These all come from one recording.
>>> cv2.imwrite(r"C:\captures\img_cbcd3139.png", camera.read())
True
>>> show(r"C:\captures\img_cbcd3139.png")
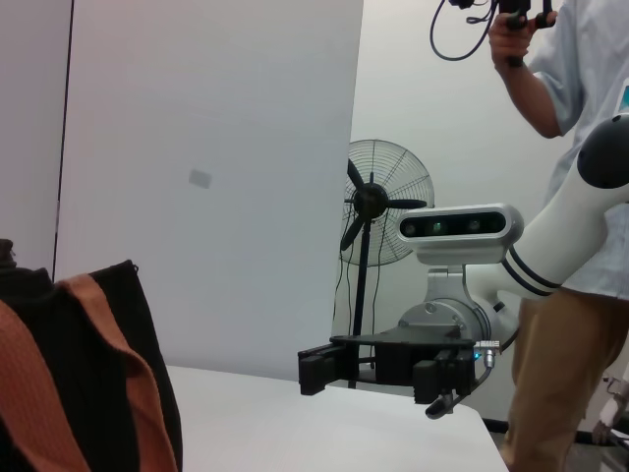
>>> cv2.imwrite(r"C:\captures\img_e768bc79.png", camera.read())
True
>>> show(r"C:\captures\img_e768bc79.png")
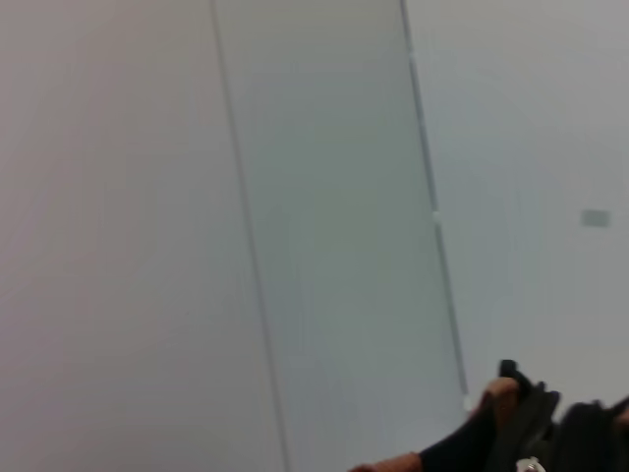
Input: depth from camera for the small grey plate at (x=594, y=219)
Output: 717 millimetres
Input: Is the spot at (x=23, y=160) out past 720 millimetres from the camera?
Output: no
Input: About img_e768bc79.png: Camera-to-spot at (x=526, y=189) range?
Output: 754 millimetres
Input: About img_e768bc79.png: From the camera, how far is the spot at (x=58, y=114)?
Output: 373 millimetres
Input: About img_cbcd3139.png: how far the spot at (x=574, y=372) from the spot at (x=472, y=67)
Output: 1248 millimetres
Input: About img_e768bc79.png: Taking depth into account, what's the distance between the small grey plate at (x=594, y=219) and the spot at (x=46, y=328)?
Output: 615 millimetres
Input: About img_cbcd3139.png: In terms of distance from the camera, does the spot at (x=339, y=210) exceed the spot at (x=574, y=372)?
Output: no
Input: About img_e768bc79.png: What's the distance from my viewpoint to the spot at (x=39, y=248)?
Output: 361 millimetres
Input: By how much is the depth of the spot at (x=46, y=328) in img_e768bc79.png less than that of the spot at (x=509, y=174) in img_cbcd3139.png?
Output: 1665 millimetres
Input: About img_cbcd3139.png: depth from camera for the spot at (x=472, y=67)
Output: 2004 millimetres
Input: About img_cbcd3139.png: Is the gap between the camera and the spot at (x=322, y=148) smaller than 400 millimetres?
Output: no
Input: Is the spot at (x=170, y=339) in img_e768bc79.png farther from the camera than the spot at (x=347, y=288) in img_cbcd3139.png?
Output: no
